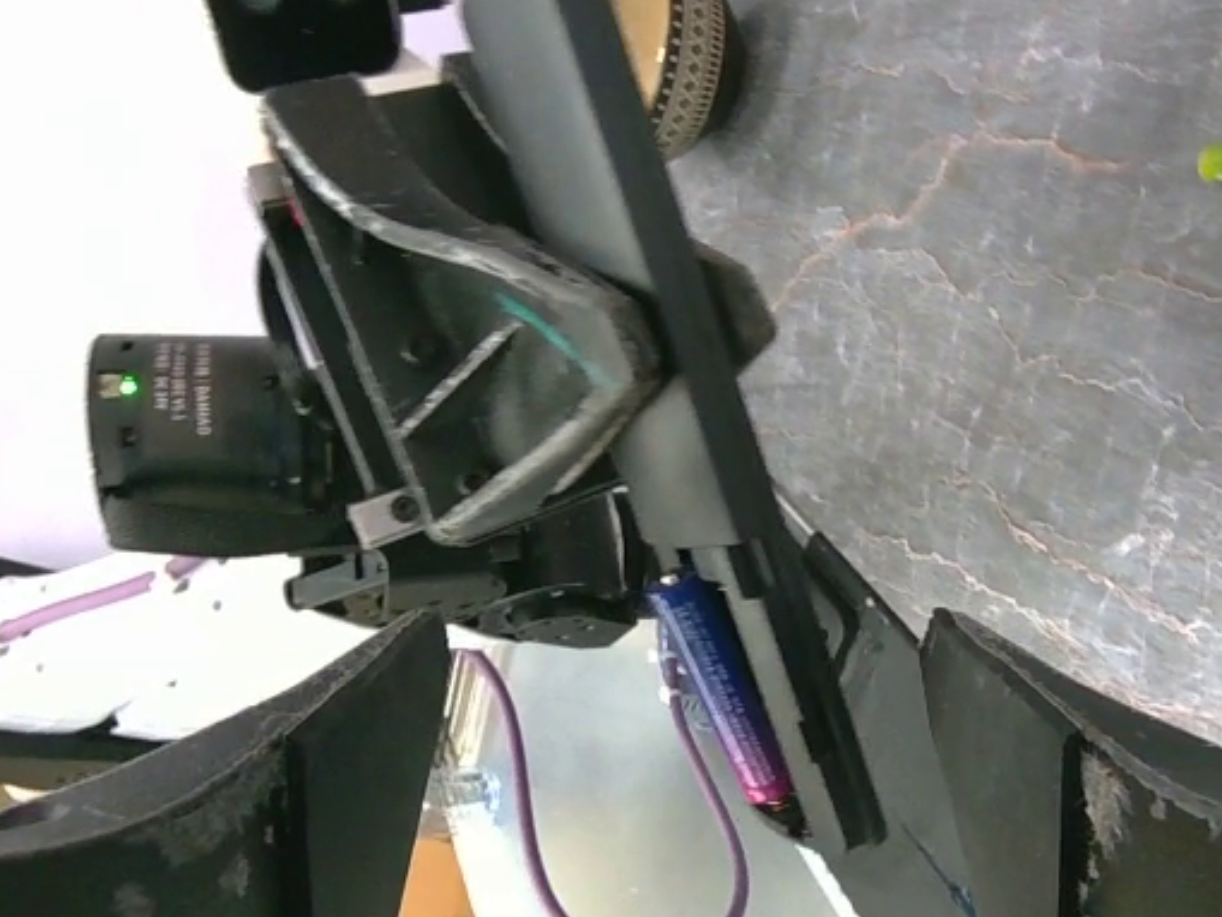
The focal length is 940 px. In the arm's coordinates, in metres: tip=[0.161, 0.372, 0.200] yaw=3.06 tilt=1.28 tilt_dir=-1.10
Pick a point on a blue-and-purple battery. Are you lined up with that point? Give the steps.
Blue-and-purple battery: at (695, 622)
Spot straight below the gripper: (720, 628)
Offset right in the picture ~ -0.004 m
Offset up in the picture ~ 0.001 m
Picture right, in the arm's axes = (cos(yaw), sin(yaw)) = (cos(3.06), sin(3.06)) = (-0.997, 0.082)
Picture up, in the arm's axes = (-sin(yaw), cos(yaw)) = (-0.082, -0.997)
Move = offset right * picture right + offset up * picture up = -0.004 * (-0.997, 0.082) + 0.001 * (-0.082, -0.997) = (0.004, -0.001) m
Target = tip + move = (0.161, 0.372) + (0.004, -0.001) = (0.165, 0.371) m
Distance to move = sqrt(0.004**2 + (-0.001)**2) = 0.004 m
Lined up (within 0.02 m)? 0.004 < 0.02, so yes
